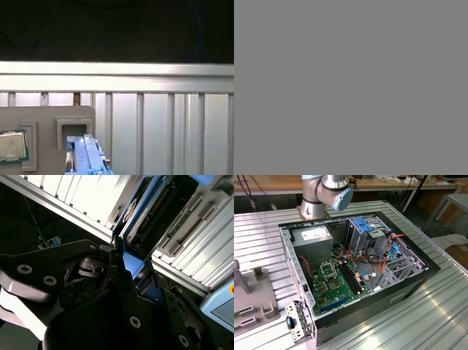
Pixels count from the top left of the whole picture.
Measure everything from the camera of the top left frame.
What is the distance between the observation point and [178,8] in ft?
4.20

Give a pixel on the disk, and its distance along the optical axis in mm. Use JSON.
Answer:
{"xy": [87, 159], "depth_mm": 187}

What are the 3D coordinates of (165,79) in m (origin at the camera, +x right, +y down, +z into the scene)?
(0.060, -0.011, 0.418)

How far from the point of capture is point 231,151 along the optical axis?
436 millimetres

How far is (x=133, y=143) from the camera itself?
1.339 ft

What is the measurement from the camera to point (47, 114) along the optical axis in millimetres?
380

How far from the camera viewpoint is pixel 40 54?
1.16 metres

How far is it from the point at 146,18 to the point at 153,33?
0.199 feet

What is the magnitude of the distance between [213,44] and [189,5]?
0.18 metres

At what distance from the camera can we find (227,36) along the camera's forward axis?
1.32 meters

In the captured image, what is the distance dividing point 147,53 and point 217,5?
1.098 feet

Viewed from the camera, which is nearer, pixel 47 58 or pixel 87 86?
pixel 87 86

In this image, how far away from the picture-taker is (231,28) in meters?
1.32

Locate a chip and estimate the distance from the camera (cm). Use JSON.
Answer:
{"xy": [10, 145], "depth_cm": 35.7}

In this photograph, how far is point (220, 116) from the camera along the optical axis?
0.43 metres

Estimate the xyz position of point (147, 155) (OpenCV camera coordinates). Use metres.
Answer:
(0.038, 0.086, 0.412)

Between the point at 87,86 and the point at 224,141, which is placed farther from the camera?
the point at 224,141

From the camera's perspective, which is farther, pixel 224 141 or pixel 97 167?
pixel 224 141

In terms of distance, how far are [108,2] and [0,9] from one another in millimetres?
400
